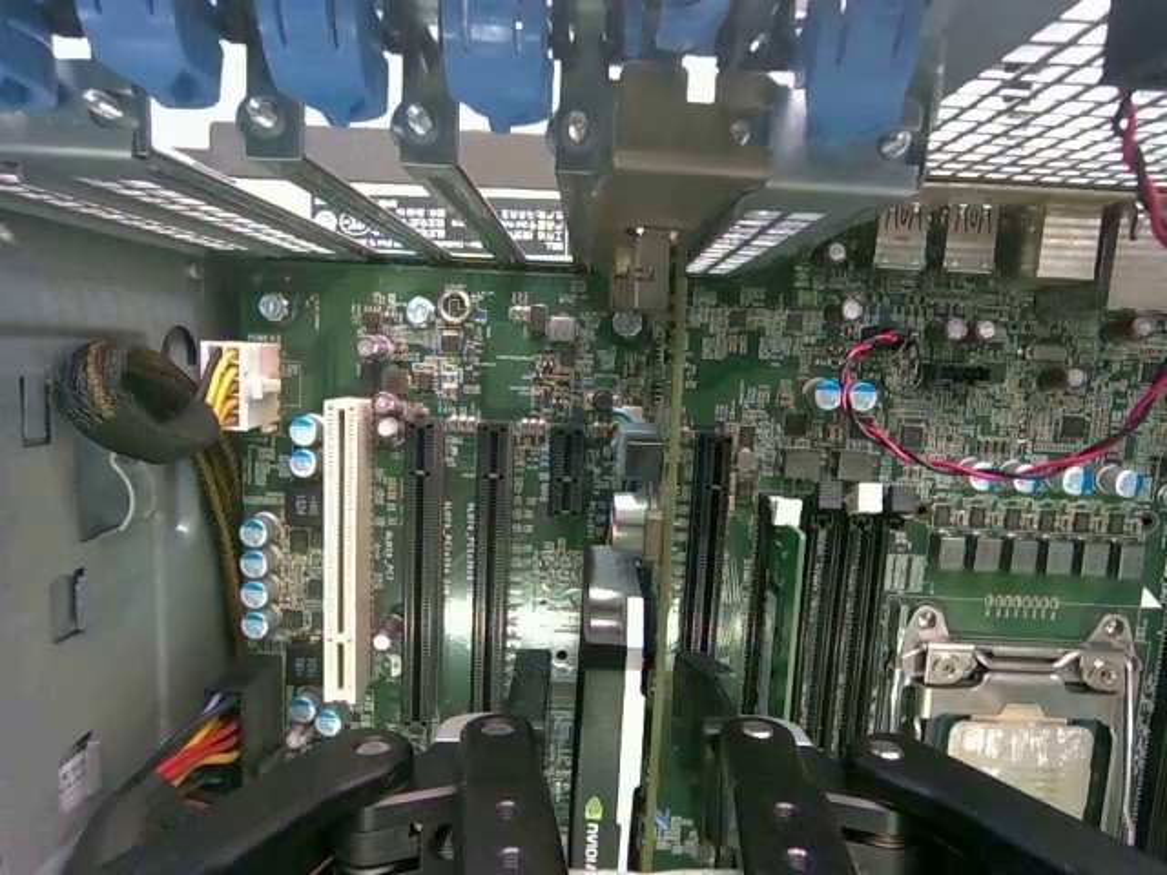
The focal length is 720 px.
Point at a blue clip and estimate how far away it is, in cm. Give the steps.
Pixel: (495, 48)
Edge pixels: (445, 66), (551, 66)
Size in the image = 551 − 445 = 106 px
True size ≈ 1.2 cm
Distance from the camera = focal length × true size ÷ size in the image = 720 × 1.2 ÷ 106 = 8.2 cm
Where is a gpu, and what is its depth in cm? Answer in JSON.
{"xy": [615, 640], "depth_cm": 13.4}
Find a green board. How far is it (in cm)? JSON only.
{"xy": [529, 454], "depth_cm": 20.7}
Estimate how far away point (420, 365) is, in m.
0.205
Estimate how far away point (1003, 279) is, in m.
0.186
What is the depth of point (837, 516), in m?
0.202
